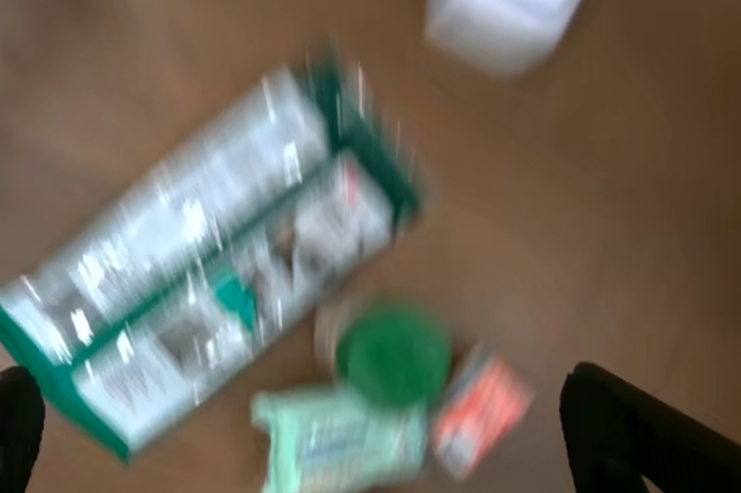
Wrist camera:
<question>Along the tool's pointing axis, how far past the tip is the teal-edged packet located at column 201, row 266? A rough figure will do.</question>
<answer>22 centimetres</answer>
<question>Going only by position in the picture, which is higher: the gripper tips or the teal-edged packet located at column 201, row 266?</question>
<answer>the teal-edged packet located at column 201, row 266</answer>
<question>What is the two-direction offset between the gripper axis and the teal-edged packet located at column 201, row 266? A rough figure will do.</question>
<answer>left: 7 centimetres and down: 11 centimetres</answer>
